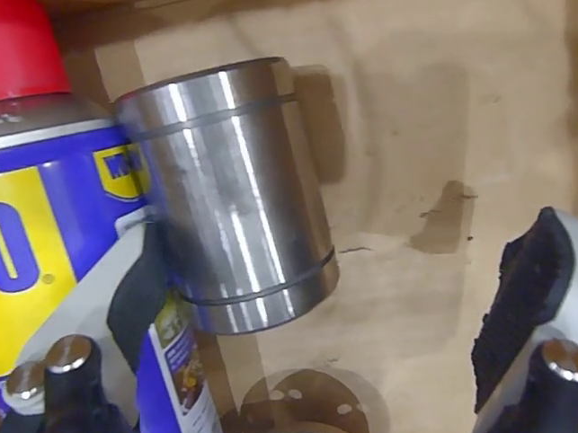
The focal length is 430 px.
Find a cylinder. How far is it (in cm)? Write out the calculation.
Pixel: (233, 189)
Endpoints: (198, 71), (263, 329)
Span in pixels = √((263 − 198)² + (329 − 71)²) = 266 px
Real span ≈ 7.0 cm
Depth = focal length × real span / span in pixels = 430 × 7.0 / 266 = 11.3 cm
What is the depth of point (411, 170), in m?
0.15
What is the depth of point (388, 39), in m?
0.14
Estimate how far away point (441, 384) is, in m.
0.18
